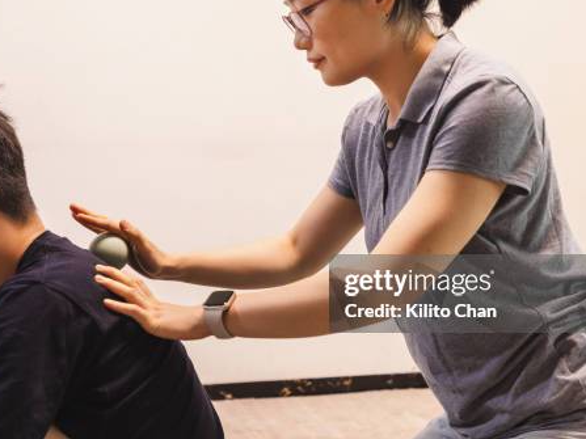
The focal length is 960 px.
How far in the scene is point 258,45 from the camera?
3.17m

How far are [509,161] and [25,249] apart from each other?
65cm

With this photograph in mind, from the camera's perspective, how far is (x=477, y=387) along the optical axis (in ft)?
4.17

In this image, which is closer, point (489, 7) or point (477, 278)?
point (477, 278)

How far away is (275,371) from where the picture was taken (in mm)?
3309

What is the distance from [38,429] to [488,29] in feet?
8.48

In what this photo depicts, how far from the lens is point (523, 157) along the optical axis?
1.18 meters

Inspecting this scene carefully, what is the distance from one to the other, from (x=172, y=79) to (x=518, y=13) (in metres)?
1.23

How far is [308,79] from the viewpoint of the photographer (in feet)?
10.6

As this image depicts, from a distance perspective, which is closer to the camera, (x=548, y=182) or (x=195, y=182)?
(x=548, y=182)

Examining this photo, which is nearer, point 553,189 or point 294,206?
point 553,189

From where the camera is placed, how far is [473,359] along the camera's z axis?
127cm

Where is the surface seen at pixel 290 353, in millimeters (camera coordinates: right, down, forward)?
(-9, 459, 3316)

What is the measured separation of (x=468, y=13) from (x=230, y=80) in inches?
34.3

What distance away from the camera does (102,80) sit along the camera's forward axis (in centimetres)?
305

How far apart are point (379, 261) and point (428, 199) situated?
9cm

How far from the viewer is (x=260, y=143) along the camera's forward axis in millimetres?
3215

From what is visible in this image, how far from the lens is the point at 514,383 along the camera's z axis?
4.09ft

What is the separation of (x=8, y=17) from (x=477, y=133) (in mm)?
2196

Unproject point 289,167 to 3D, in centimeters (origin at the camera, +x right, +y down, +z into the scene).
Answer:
(-1, -18, 325)

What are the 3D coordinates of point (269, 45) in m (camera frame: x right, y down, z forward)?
(-0.08, -0.58, 3.18)
